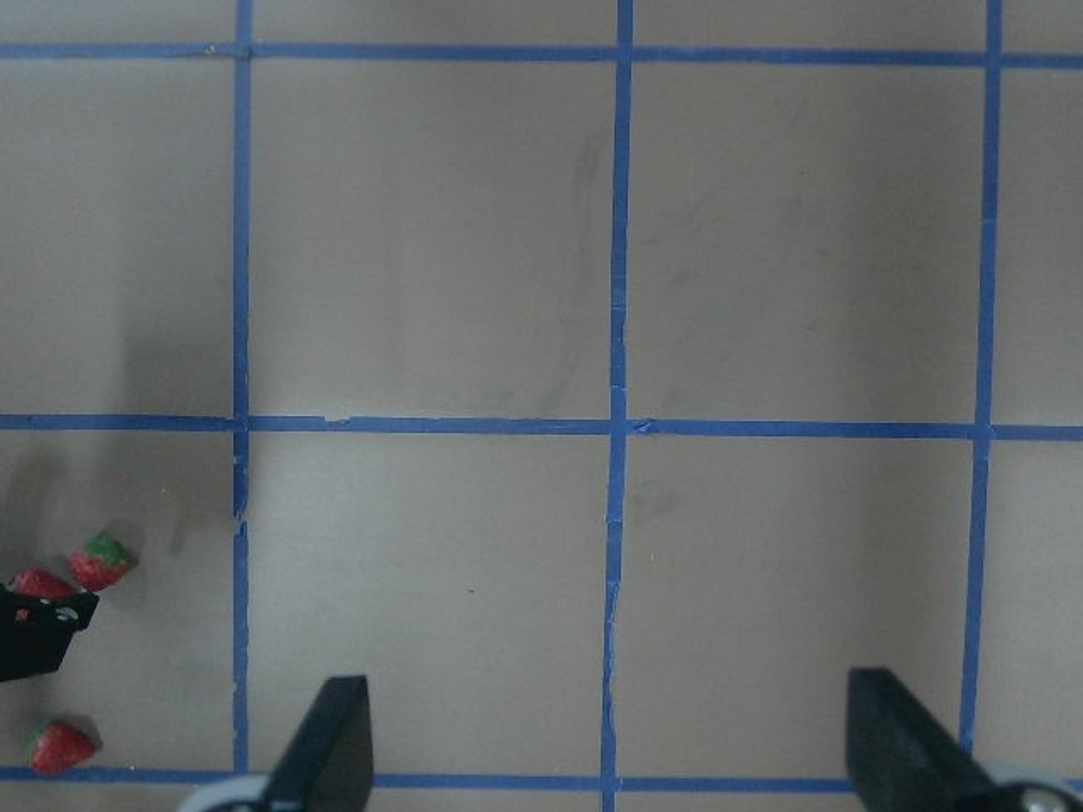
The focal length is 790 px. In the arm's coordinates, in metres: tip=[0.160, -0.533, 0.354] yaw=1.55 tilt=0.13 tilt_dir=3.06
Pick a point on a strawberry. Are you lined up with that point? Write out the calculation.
Strawberry: pixel (98, 565)
Going straight down, the gripper lands at: (565, 509)
Gap right in the picture ≈ -0.289 m
Gap up in the picture ≈ -0.027 m
Picture right, in the arm's axes = (cos(yaw), sin(yaw)) = (cos(1.55), sin(1.55)) = (0.021, 1.000)
Picture up, in the arm's axes = (-sin(yaw), cos(yaw)) = (-1.000, 0.021)
Move = gap right × picture right + gap up × picture up = -0.289 × (0.021, 1.000) + (-0.027) × (-1.000, 0.021) = (0.021, -0.290) m
Target = tip + move = (0.160, -0.533) + (0.021, -0.290) = (0.181, -0.823) m
Length of the move = √(0.021² + (-0.290)²) = 0.291 m
Lined up (within 0.02 m)? 0.291 ≥ 0.02, so no
